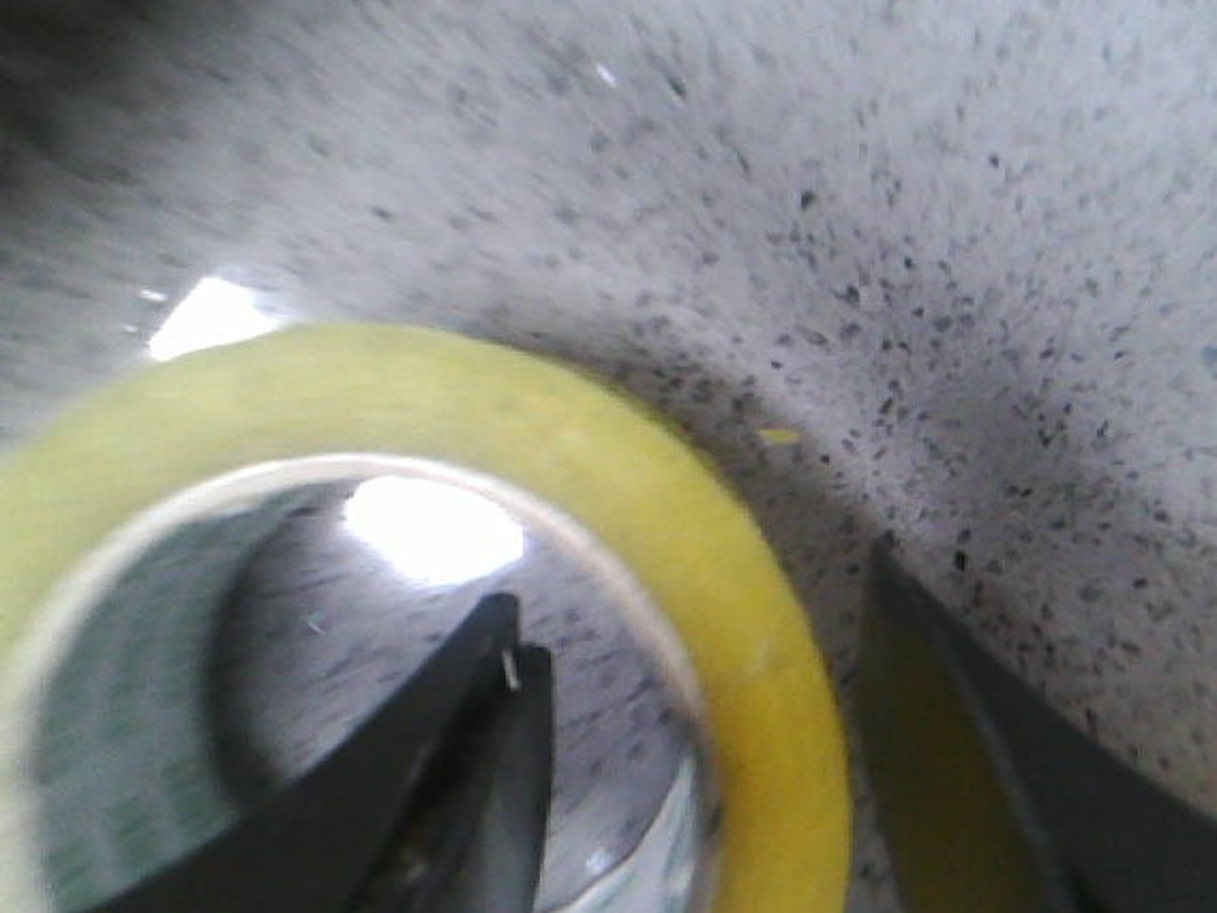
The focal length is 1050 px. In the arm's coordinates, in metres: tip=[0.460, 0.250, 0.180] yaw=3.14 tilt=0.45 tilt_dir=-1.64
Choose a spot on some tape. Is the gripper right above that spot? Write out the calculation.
Tape: pixel (502, 412)
Spot straight below the gripper: (705, 661)
Offset right in the image ≈ -0.022 m
Offset up in the image ≈ 0.029 m
Image right, in the arm's axes = (cos(yaw), sin(yaw)) = (cos(3.14), sin(3.14)) = (-1.000, 0.002)
Image up, in the arm's axes = (-sin(yaw), cos(yaw)) = (-0.002, -1.000)
Move = offset right · image right + offset up · image up = -0.022 · (-1.000, 0.002) + 0.029 · (-0.002, -1.000) = (0.022, -0.029) m
Target = tip + move = (0.460, 0.250) + (0.022, -0.029) = (0.482, 0.221) m
Distance to move = √(0.022² + (-0.029)²) = 0.036 m
Lined up (within 0.02 m)? 0.036 ≥ 0.02, so no
